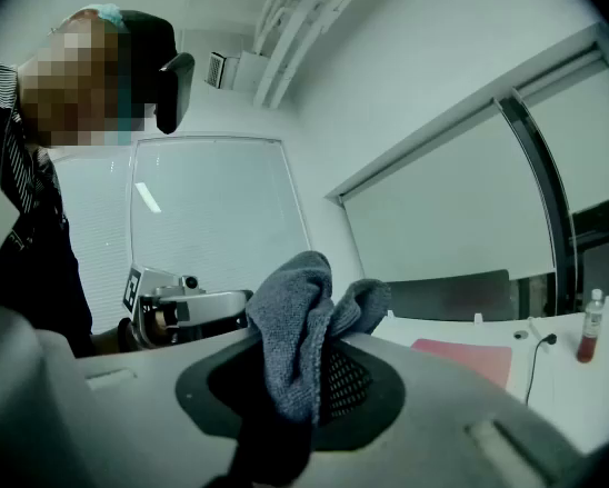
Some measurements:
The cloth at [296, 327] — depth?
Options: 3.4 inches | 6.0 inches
3.4 inches
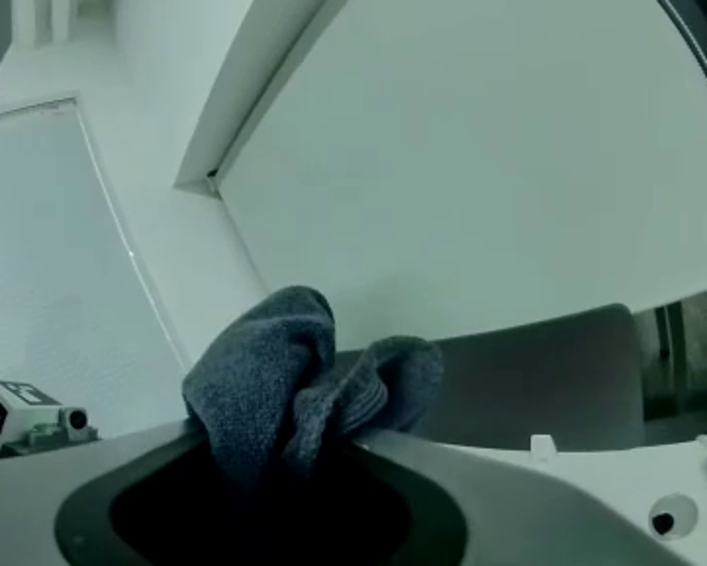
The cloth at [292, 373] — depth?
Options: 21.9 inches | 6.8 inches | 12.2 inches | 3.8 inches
3.8 inches
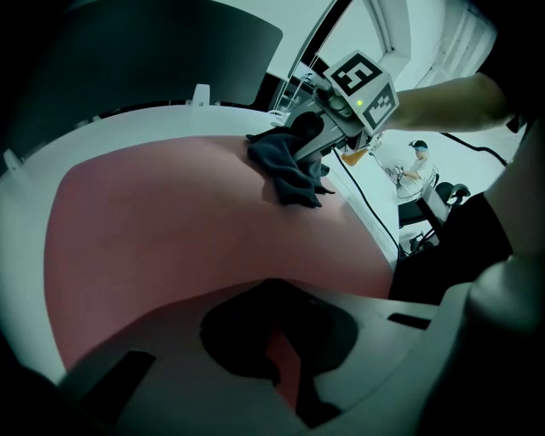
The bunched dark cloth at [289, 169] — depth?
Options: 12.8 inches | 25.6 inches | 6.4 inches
6.4 inches
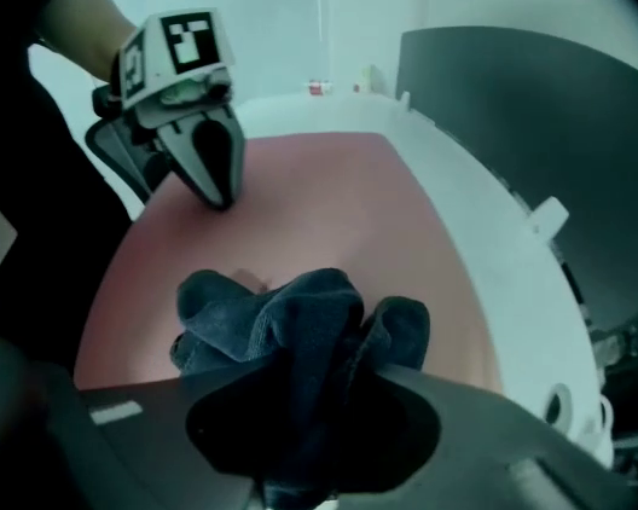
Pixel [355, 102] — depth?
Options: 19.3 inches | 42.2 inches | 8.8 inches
19.3 inches
